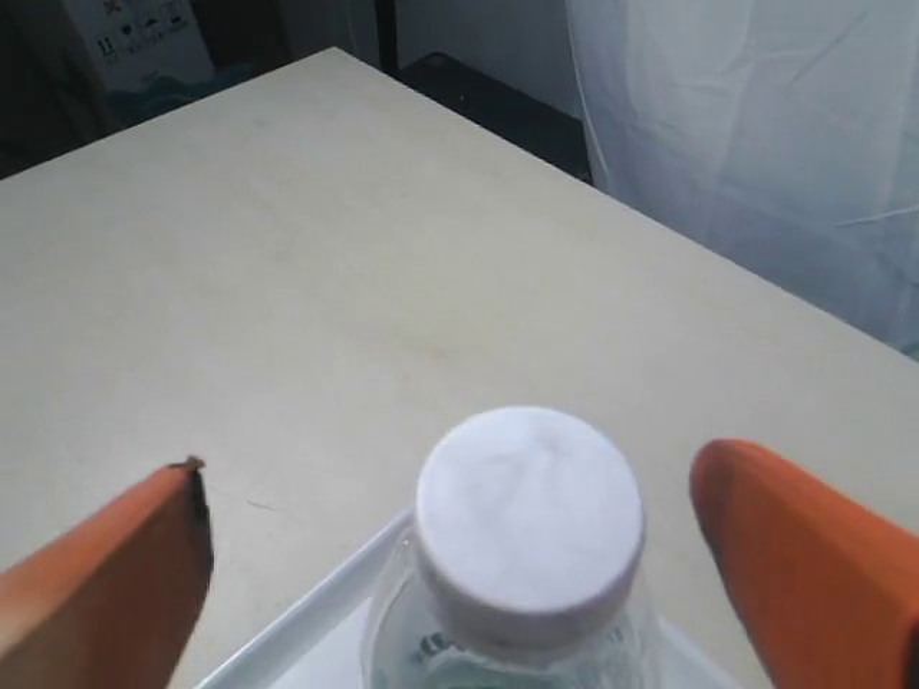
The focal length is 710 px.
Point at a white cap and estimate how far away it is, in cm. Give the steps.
Position in the image: (532, 516)
Edges: (529, 408), (529, 661)
Size in the image = 661 − 408 = 253 px
True size ≈ 4.3 cm
Depth = focal length × true size / size in the image = 710 × 4.3 / 253 = 12.1 cm
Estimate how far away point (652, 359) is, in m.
0.43
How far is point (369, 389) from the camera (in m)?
0.43
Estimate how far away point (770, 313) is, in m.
0.46
